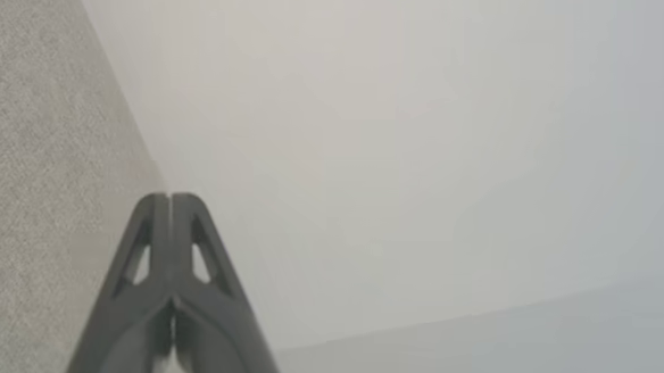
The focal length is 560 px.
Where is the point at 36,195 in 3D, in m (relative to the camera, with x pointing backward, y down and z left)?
(-0.266, 0.005, 0.152)

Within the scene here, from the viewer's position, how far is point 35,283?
24.2 cm

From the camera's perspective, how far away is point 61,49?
35.3 cm

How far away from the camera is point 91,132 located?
365 millimetres

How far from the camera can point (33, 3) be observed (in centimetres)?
32.8

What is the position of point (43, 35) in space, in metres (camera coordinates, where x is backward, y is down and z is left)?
(-0.329, -0.100, 0.186)

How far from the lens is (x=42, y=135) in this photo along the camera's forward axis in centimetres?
29.0

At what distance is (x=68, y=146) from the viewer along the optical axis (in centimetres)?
32.0

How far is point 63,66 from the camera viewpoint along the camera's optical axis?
13.74 inches

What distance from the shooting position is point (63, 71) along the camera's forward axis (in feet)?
1.137

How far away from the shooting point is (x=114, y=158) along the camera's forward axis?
0.392 m
